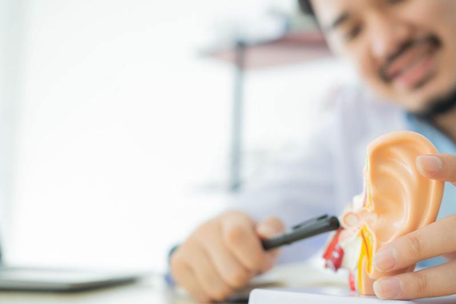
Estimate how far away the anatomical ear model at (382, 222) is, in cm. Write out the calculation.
Endpoints: (421, 135), (356, 291)
Physical size ≈ 15.4 cm
Size in pixels = √((421 - 356)² + (291 - 135)²) = 169 px
Focal length ≈ 500 px
Depth = focal length × physical size / size in pixels = 500 × 15.4 / 169 = 45.6 cm
